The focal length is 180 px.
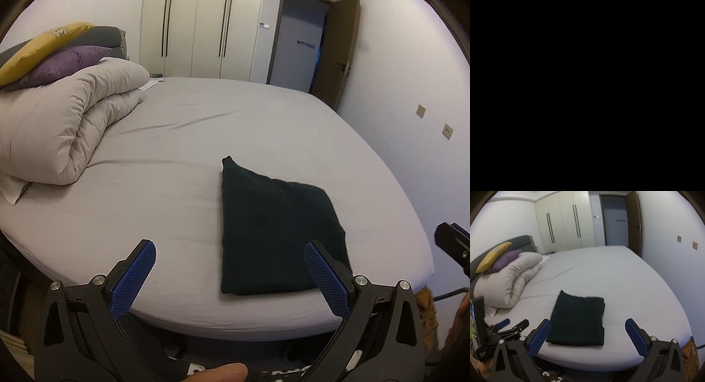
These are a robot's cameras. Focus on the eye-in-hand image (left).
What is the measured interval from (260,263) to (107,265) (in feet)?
1.267

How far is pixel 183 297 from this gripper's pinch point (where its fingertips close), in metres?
0.308

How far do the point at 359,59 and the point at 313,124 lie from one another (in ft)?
5.860

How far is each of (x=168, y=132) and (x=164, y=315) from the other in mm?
742

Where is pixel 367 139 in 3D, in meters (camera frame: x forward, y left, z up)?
(1.604, -1.576, 0.580)

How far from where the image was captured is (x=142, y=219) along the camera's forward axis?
465 mm

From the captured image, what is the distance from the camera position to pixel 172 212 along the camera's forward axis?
19.52 inches

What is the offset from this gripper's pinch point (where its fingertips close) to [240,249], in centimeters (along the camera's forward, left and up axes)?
(29.3, -2.2, -10.9)

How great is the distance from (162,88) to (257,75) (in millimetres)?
1855

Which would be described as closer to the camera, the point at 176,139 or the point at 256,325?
the point at 256,325

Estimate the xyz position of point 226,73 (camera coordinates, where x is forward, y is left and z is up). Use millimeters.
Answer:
(2262, 76, 1697)

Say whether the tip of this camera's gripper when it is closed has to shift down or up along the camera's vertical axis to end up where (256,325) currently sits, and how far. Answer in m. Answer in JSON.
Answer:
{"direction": "down", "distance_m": 0.250}

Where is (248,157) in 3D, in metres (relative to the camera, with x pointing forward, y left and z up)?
(0.697, -0.064, 0.128)

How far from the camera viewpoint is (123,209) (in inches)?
18.98

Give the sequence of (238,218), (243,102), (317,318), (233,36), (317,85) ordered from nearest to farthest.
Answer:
(317,318), (238,218), (243,102), (233,36), (317,85)

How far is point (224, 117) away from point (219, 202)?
60.2cm

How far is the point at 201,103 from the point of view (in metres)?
1.082

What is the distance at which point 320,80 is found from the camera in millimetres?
2413

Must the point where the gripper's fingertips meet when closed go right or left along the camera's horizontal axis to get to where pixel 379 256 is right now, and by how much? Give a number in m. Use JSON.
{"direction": "right", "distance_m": 0.462}

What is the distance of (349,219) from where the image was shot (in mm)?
506

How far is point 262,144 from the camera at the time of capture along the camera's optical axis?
776 millimetres

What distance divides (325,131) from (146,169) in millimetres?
1003

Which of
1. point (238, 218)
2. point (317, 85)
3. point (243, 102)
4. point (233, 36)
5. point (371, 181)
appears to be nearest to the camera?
point (238, 218)

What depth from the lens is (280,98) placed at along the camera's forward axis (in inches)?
52.94

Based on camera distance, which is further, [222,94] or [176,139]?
[222,94]

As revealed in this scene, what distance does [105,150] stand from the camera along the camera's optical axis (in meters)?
0.674
